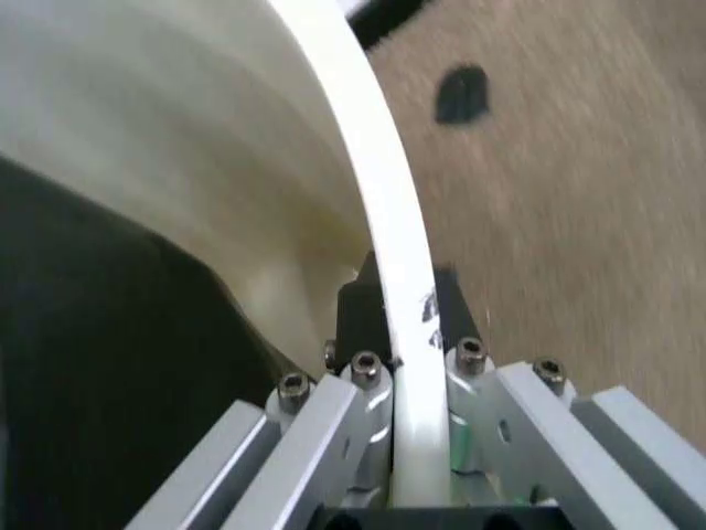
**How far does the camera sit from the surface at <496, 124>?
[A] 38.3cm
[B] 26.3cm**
[A]

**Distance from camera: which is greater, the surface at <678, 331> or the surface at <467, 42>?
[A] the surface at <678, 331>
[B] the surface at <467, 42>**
[B]

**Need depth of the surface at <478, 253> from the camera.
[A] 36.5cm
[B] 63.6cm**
[A]

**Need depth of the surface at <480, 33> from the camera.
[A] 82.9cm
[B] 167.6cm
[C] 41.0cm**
[C]

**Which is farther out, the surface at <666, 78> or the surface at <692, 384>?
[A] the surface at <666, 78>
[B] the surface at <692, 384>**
[A]

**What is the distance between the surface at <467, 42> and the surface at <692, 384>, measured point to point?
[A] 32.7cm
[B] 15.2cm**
[A]

